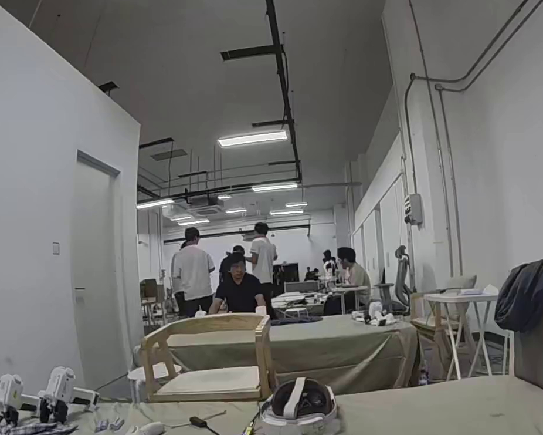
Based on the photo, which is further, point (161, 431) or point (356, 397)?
point (356, 397)

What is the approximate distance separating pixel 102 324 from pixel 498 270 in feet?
14.123

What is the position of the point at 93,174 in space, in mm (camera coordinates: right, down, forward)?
(-1916, -557, 3371)

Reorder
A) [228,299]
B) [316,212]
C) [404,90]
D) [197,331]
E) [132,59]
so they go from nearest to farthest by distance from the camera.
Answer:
[197,331]
[228,299]
[404,90]
[132,59]
[316,212]

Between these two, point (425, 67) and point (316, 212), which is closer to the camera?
point (425, 67)

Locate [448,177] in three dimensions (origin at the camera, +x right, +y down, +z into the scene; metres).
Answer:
(2.061, -0.575, 3.643)

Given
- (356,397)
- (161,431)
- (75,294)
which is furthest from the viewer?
(75,294)

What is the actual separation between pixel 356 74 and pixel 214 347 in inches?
237.08

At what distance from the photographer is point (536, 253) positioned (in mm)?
2375

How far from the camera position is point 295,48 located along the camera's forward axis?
584.5 centimetres

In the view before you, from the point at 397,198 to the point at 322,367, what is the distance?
148.37 inches

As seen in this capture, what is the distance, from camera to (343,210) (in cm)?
771.0

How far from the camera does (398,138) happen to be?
4.973m

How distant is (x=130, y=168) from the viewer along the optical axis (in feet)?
13.306

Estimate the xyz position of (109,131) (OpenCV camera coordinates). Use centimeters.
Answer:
(-185.7, -106.9, 359.4)

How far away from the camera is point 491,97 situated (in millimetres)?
3096

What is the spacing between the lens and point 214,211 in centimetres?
804.1

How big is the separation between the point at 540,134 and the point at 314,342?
8.636 feet

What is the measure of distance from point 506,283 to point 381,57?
6106 mm

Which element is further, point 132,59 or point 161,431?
point 132,59

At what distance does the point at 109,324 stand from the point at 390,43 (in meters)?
5.550

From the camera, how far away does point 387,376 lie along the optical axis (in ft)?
6.221

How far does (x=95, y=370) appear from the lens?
279.7 centimetres
